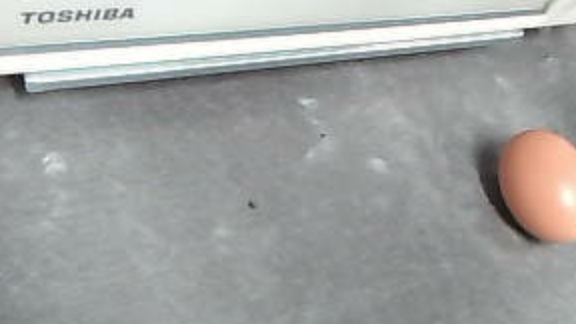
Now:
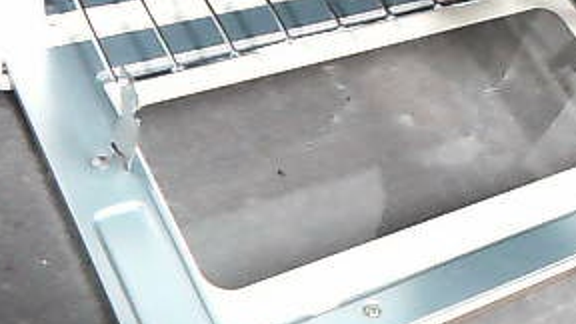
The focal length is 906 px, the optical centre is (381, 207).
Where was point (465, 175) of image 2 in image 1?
[433, 226]
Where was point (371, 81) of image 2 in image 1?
[346, 119]
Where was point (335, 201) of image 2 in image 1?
[306, 238]
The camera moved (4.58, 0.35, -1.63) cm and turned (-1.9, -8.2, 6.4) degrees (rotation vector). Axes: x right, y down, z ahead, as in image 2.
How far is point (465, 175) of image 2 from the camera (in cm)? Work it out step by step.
Match in image 1: (433, 226)
Lens distortion: small
Corrected for the turn = (433, 226) rotated by (1.9, 8.2, -6.4) degrees = (565, 183)
Disparity in x = 565 - 465 = 100 px
Pixels from centre = 565 - 381 = 184 px
Depth = (focal length · move right - pixels from centre · move ahead) / disparity = (906 · 4.58 - 184 · (-1.63)) / 100 = (4149.48 - (-299.92)) / 100 = 4449.4 / 100 = 44.5 cm
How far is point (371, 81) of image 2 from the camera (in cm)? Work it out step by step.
Match in image 1: (346, 119)
Lens distortion: small
Corrected for the turn = (346, 119) rotated by (1.9, 8.2, -6.4) degrees = (464, 85)
Disparity in x = 464 - 371 = 93 px
Pixels from centre = 464 - 381 = 83 px
Depth = (focal length · move right - pixels from centre · move ahead) / disparity = (906 · 4.58 - 83 · (-1.63)) / 93 = (4149.48 - (-135.29)) / 93 = 4284.77 / 93 = 46.1 cm
